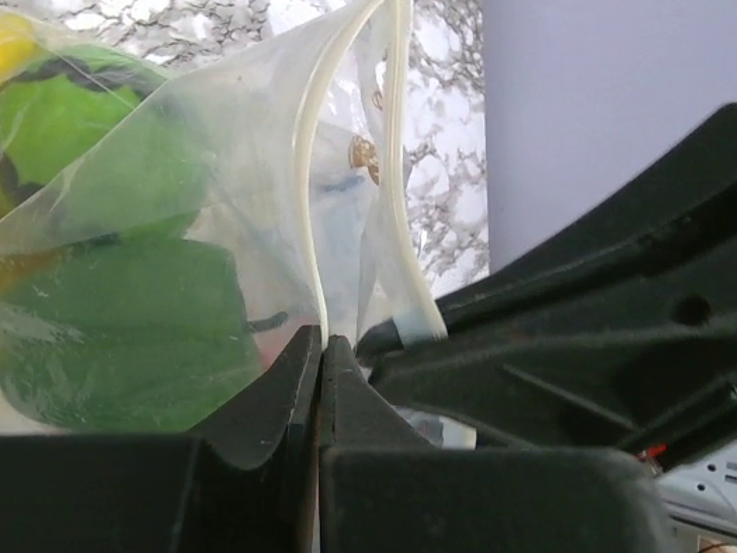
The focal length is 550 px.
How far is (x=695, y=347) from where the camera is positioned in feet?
0.457

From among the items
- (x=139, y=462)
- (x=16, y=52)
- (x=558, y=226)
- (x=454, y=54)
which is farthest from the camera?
(x=558, y=226)

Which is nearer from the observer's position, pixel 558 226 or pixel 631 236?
pixel 631 236

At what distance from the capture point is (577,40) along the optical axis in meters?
0.712

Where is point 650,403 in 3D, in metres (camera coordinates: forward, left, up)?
(0.153, -0.077, -0.035)

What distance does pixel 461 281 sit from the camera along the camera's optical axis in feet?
2.467

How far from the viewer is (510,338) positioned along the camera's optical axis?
145 mm

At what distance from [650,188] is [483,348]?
6.5 cm

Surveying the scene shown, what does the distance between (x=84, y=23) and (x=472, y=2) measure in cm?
54.4

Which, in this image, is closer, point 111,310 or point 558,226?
point 111,310

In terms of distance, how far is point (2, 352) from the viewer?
20.3 centimetres

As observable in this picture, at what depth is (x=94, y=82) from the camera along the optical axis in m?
0.214

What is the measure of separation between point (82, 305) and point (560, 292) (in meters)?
0.163

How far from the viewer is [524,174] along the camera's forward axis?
0.797 m

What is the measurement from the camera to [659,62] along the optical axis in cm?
67.4

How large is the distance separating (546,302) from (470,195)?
614 millimetres

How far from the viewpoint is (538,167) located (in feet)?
2.573

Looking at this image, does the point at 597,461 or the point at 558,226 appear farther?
the point at 558,226

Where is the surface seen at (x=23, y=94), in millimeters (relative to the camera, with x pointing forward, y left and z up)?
(210, 137, 72)

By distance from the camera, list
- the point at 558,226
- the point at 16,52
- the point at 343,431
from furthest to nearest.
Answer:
the point at 558,226
the point at 16,52
the point at 343,431

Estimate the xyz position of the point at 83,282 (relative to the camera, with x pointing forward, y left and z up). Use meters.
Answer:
(0.195, 0.104, -0.002)

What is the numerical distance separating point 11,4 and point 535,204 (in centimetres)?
68.1

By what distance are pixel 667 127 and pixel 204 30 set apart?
1.893 ft
